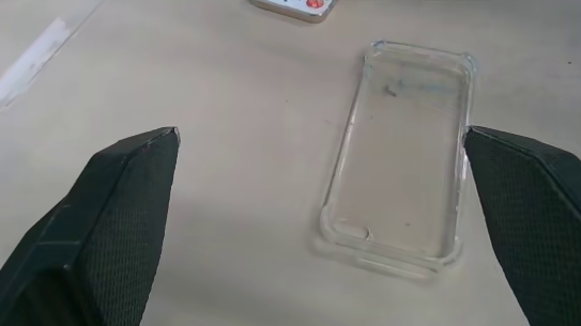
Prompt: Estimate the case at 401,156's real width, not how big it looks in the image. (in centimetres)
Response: I'd estimate 6.0 centimetres.

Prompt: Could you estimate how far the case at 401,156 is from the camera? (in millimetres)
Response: Somewhere near 208 millimetres.

